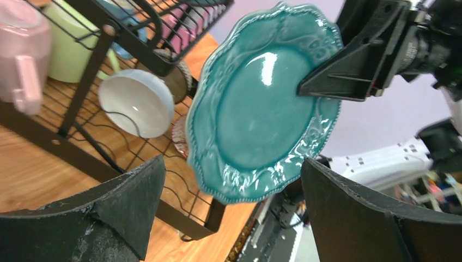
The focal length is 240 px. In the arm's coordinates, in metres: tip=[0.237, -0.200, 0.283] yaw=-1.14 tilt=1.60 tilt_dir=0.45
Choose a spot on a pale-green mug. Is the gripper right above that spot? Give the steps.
Pale-green mug: at (71, 54)
Spot straight below the gripper: (108, 251)
Offset right in the picture ≈ -0.148 m
Offset up in the picture ≈ 0.211 m
Picture right, in the arm's axes = (cos(yaw), sin(yaw)) = (cos(-1.14), sin(-1.14)) = (0.418, -0.909)
Picture up, in the arm's axes = (-sin(yaw), cos(yaw)) = (0.909, 0.418)
Move = offset right · picture right + offset up · picture up = -0.148 · (0.418, -0.909) + 0.211 · (0.909, 0.418) = (0.130, 0.223) m
Goal = tip + move = (0.237, -0.200) + (0.130, 0.223) = (0.367, 0.023) m
Distance to move = √(0.130² + 0.223²) = 0.258 m
Lined up (within 0.02 m)? 0.258 ≥ 0.02, so no
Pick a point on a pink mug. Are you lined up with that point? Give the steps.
Pink mug: at (24, 27)
Spot straight below the gripper: (108, 251)
Offset right in the picture ≈ -0.181 m
Offset up in the picture ≈ 0.161 m
Picture right, in the arm's axes = (cos(yaw), sin(yaw)) = (cos(-1.14), sin(-1.14)) = (0.418, -0.909)
Picture up, in the arm's axes = (-sin(yaw), cos(yaw)) = (0.909, 0.418)
Move = offset right · picture right + offset up · picture up = -0.181 · (0.418, -0.909) + 0.161 · (0.909, 0.418) = (0.071, 0.232) m
Goal = tip + move = (0.237, -0.200) + (0.071, 0.232) = (0.308, 0.032) m
Distance to move = √(0.071² + 0.232²) = 0.243 m
Lined up (within 0.02 m)? 0.243 ≥ 0.02, so no
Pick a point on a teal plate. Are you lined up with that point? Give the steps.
Teal plate: at (259, 127)
Spot straight below the gripper: (108, 251)
Offset right in the picture ≈ 0.057 m
Offset up in the picture ≈ 0.082 m
Picture right, in the arm's axes = (cos(yaw), sin(yaw)) = (cos(-1.14), sin(-1.14)) = (0.418, -0.909)
Picture up, in the arm's axes = (-sin(yaw), cos(yaw)) = (0.909, 0.418)
Move = offset right · picture right + offset up · picture up = 0.057 · (0.418, -0.909) + 0.082 · (0.909, 0.418) = (0.098, -0.018) m
Goal = tip + move = (0.237, -0.200) + (0.098, -0.018) = (0.335, -0.218) m
Distance to move = √(0.098² + (-0.018)²) = 0.100 m
Lined up (within 0.02 m)? 0.100 ≥ 0.02, so no
